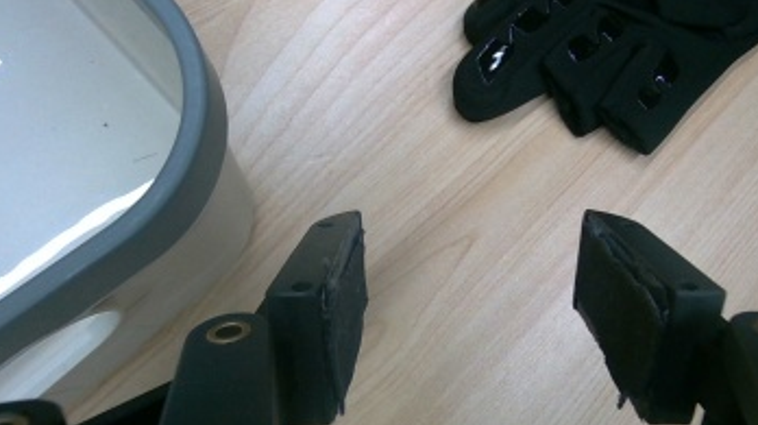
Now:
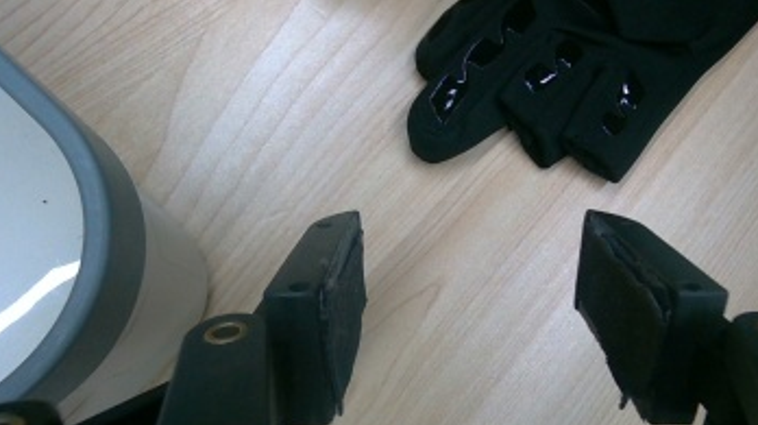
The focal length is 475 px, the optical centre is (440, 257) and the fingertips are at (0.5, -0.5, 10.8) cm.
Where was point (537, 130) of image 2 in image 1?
[576, 98]
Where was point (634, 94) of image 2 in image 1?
[670, 73]
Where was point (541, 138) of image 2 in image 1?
[579, 107]
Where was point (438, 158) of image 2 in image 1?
[479, 117]
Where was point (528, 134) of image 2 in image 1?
[567, 101]
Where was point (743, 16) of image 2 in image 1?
out of view
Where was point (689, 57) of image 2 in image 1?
[724, 43]
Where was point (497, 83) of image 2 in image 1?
[541, 51]
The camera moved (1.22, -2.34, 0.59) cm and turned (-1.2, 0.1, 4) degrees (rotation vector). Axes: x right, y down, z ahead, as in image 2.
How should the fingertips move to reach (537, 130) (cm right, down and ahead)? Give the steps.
Same point in image 1: (576, 98)
Lens distortion: small
Without the rotation = (576, 98) rotated by (1.2, -0.1, -4) degrees = (564, 78)
Disparity in y = 78 - 130 = -52 px
Pixels from centre = 78 - 257 = -179 px
Depth = (focal length * move down - pixels from centre * move ahead) / disparity = (475 * (-2.34) - (-179) * 0.59) / (-52) = (-1111.5 - (-105.61)) / (-52) = -1005.89 / (-52) = 19.3 cm
Right of the camera = (x - centre x) * depth / focal length = (537 - 440) * 19.3 / 475 = 3.9 cm
Down from the camera = (y - centre y) * depth / focal length = (130 - 257) * 19.3 / 475 = -5.2 cm
From the fingertips = (right, down, depth) - fingertips = (3.9, -5.2, 19.3) - (0.5, -0.5, 10.8) = (3.4, -4.7, 8.5) cm
Between the fingers? no
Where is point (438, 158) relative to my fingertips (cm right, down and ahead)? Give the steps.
Same point in image 1: (479, 117)
Lens distortion: small
Without the rotation = (479, 117) rotated by (1.2, -0.1, -4) degrees = (468, 104)
Disparity in y = 104 - 158 = -54 px
Pixels from centre = 104 - 257 = -153 px
Depth = (focal length * move down - pixels from centre * move ahead) / disparity = (475 * (-2.34) - (-153) * 0.59) / (-54) = (-1111.5 - (-90.27)) / (-54) = -1021.23 / (-54) = 18.9 cm
Right of the camera = (x - centre x) * depth / focal length = (438 - 440) * 18.9 / 475 = -0.1 cm
Down from the camera = (y - centre y) * depth / focal length = (158 - 257) * 18.9 / 475 = -3.9 cm
From the fingertips = (right, down, depth) - fingertips = (-0.1, -3.9, 18.9) - (0.5, -0.5, 10.8) = (-0.6, -3.4, 8.1) cm
Between the fingers? no
